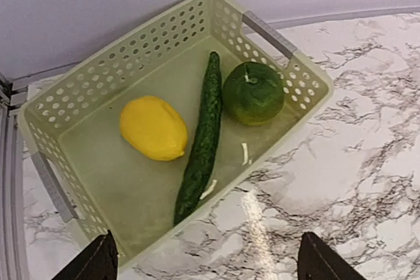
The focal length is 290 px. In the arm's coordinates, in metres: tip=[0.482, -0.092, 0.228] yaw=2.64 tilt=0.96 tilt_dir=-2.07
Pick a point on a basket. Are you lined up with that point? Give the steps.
Basket: at (139, 52)
Where the gripper would land if lowered vertically: (210, 252)
Gap right in the picture ≈ -0.085 m
Gap up in the picture ≈ 0.230 m
Picture right, in the arm's axes = (cos(yaw), sin(yaw)) = (cos(2.64), sin(2.64)) = (-0.877, 0.481)
Picture up, in the arm's axes = (-sin(yaw), cos(yaw)) = (-0.481, -0.877)
Move = gap right * picture right + gap up * picture up = -0.085 * (-0.877, 0.481) + 0.230 * (-0.481, -0.877) = (-0.036, -0.243) m
Target = tip + move = (0.482, -0.092) + (-0.036, -0.243) = (0.446, -0.335) m
Distance to move = sqrt((-0.036)^2 + (-0.243)^2) = 0.246 m
Lined up (within 0.02 m)? 0.246 >= 0.02, so no
